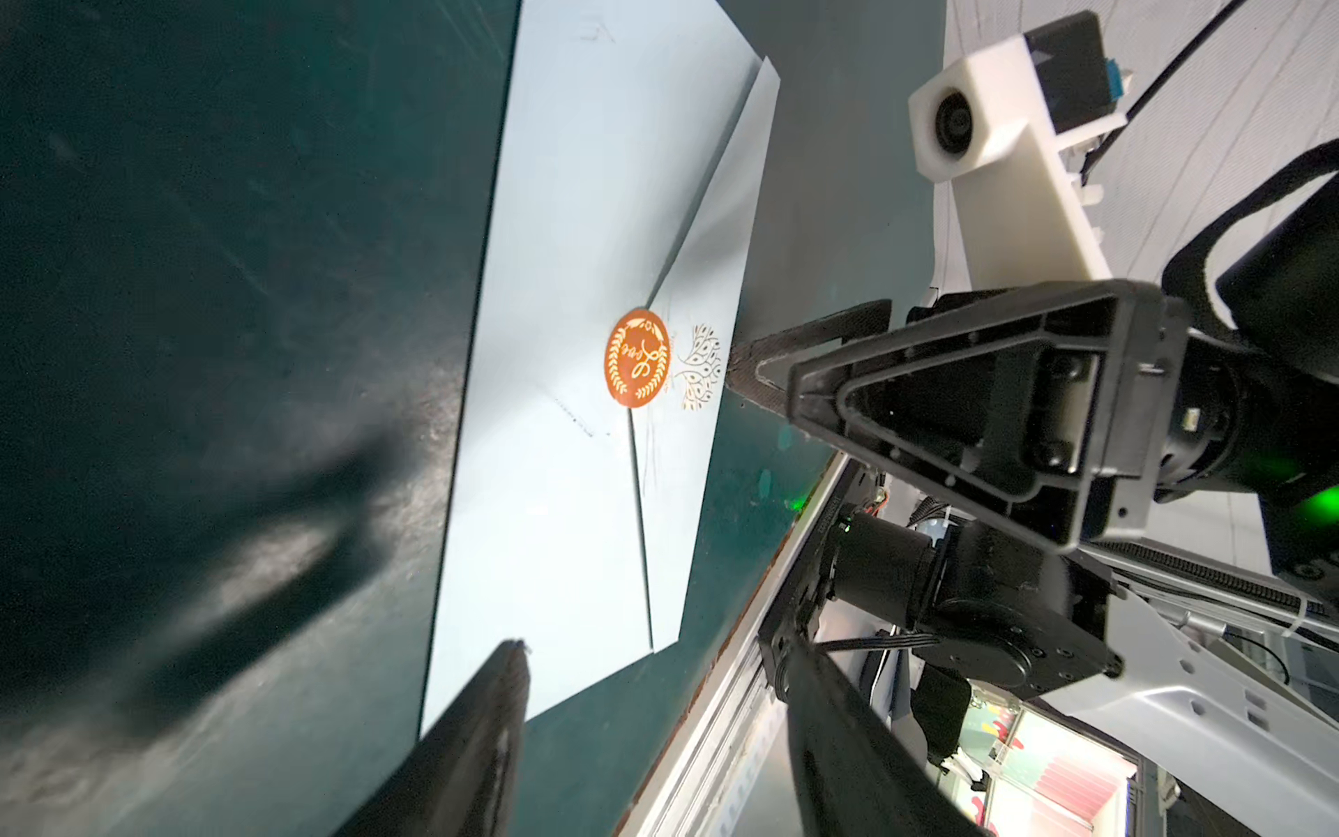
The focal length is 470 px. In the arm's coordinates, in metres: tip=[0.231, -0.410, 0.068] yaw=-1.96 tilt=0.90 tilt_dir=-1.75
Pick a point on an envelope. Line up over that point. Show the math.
Envelope: pixel (644, 88)
Going straight down, the gripper lands at: (500, 556)
Error right in the image: about 0.060 m
Error up in the image: about 0.118 m
Image right, in the arm's axes = (cos(yaw), sin(yaw)) = (cos(-1.96), sin(-1.96)) = (-0.379, -0.925)
Image up, in the arm's axes = (-sin(yaw), cos(yaw)) = (0.925, -0.379)
Move = error right * image right + error up * image up = 0.060 * (-0.379, -0.925) + 0.118 * (0.925, -0.379) = (0.086, -0.100) m
New position = tip + move = (0.231, -0.410) + (0.086, -0.100) = (0.317, -0.510) m
Length of the move = sqrt(0.086^2 + (-0.100)^2) = 0.132 m
Already lined up (within 0.02 m)? 0.132 >= 0.02, so no
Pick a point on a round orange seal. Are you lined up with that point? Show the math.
Round orange seal: pixel (639, 341)
Going straight down, the gripper lands at: (500, 556)
Error right in the image: about 0.057 m
Error up in the image: about 0.048 m
Image right, in the arm's axes = (cos(yaw), sin(yaw)) = (cos(-1.96), sin(-1.96)) = (-0.379, -0.925)
Image up, in the arm's axes = (-sin(yaw), cos(yaw)) = (0.925, -0.379)
Move = error right * image right + error up * image up = 0.057 * (-0.379, -0.925) + 0.048 * (0.925, -0.379) = (0.023, -0.071) m
New position = tip + move = (0.231, -0.410) + (0.023, -0.071) = (0.254, -0.481) m
Length of the move = sqrt(0.023^2 + (-0.071)^2) = 0.075 m
Lined up (within 0.02 m)? 0.075 >= 0.02, so no
